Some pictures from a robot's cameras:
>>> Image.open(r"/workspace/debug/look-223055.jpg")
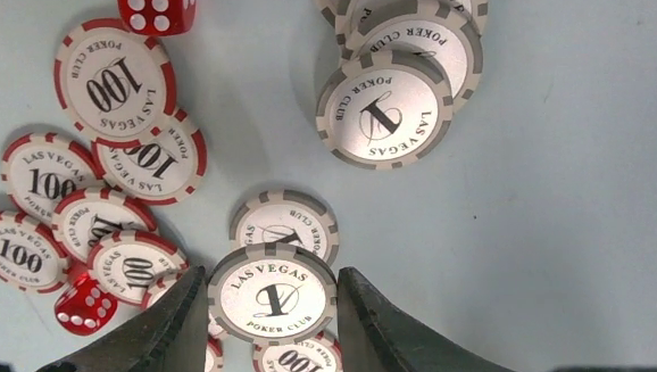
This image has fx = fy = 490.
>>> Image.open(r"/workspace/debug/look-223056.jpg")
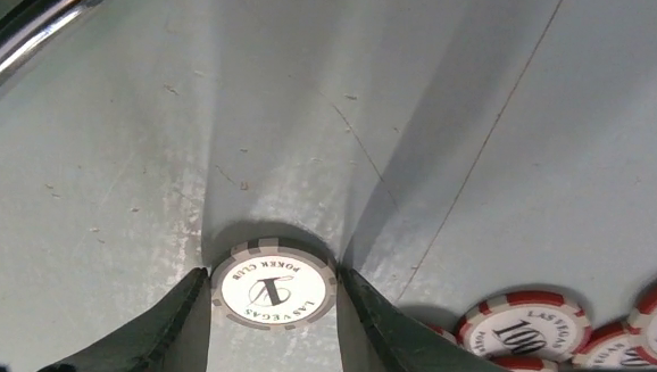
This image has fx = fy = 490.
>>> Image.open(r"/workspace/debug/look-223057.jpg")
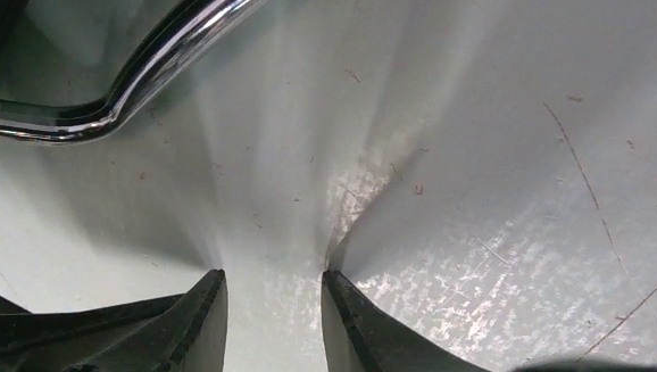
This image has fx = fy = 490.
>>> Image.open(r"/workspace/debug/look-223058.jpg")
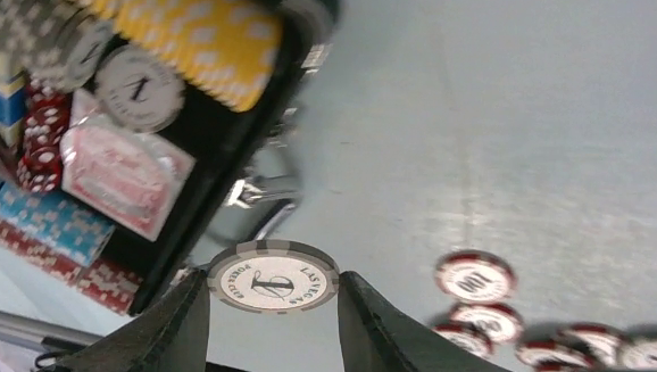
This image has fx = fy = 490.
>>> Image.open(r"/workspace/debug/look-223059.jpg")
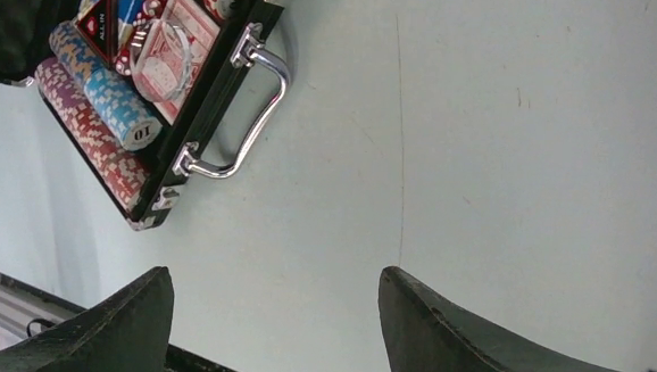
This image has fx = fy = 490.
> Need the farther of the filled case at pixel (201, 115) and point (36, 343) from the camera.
The filled case at pixel (201, 115).
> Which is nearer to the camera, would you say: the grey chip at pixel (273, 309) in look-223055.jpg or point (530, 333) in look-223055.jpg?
The grey chip at pixel (273, 309) in look-223055.jpg.
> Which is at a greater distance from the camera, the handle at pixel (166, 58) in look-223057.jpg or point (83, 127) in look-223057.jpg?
Point (83, 127) in look-223057.jpg.
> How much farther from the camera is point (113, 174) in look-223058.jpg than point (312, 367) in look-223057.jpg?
2.4 inches.
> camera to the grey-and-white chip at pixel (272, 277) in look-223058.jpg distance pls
5.6 inches.
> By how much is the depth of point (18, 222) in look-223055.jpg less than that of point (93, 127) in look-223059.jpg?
9.8 inches.
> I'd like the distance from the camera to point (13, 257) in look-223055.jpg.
7.1 inches.
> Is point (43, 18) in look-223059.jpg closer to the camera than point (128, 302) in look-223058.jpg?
No.
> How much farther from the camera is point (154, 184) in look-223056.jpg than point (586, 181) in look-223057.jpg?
1.1 inches.
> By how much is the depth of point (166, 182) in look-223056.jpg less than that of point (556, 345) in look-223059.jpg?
5.9 inches.
